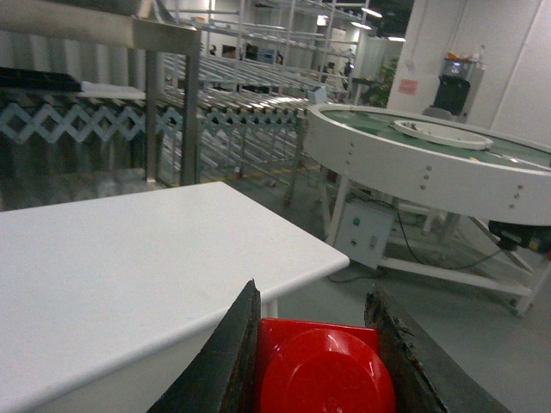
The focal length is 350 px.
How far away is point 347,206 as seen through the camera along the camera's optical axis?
1.813 m

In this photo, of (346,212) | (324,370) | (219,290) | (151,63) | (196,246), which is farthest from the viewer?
(346,212)

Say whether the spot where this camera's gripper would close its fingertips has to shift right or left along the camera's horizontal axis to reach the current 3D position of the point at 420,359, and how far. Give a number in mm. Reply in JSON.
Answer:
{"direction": "right", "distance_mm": 19}

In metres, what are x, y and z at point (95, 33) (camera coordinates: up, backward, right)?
(0.501, -0.950, -0.512)

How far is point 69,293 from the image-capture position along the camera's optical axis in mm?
501

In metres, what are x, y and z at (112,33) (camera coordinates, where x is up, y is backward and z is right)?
(0.516, -0.978, -0.481)

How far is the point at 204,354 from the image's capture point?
7.0cm

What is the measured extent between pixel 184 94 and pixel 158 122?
734 mm

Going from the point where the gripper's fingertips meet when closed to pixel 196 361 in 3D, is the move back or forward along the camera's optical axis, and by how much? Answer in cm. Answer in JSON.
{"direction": "back", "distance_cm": 3.3}

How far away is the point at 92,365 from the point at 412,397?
1.434 feet

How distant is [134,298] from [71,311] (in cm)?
8.2

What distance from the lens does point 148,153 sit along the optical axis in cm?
160.5

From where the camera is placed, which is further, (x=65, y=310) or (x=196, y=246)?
(x=196, y=246)

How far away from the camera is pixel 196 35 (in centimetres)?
111.9

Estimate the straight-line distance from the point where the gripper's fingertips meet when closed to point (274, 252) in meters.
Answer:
0.598

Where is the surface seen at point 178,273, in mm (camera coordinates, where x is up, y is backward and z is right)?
(-100, -588, -175)

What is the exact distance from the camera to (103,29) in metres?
0.957

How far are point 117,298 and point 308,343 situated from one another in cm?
50.9

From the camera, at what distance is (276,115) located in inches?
96.30

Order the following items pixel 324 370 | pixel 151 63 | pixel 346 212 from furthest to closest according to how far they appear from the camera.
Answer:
1. pixel 346 212
2. pixel 151 63
3. pixel 324 370

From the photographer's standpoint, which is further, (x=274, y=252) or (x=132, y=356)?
(x=274, y=252)

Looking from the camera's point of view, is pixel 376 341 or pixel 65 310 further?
pixel 65 310

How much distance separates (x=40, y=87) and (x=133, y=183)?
60.8 centimetres

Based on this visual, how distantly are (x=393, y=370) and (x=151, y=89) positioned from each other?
1.633 metres

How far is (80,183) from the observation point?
5.029 feet

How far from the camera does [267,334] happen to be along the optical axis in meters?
0.083

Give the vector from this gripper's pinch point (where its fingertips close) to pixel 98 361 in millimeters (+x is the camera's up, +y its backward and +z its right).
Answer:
(-152, -305, -224)
